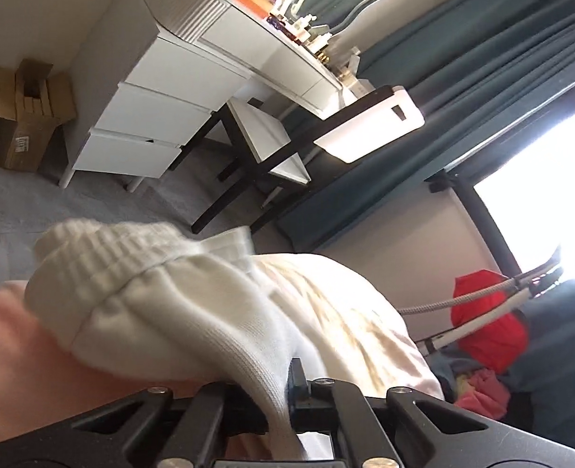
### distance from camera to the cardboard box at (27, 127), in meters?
Roughly 0.808 m.

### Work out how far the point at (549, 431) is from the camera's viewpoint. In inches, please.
46.3 in, roughly.

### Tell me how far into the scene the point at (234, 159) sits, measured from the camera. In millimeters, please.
Depth: 2067 mm.

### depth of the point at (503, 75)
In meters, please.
Somewhere near 1.468 m.

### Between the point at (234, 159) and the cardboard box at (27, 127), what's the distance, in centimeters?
Roughly 134.2 cm.

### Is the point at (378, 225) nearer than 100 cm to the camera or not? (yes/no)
No.

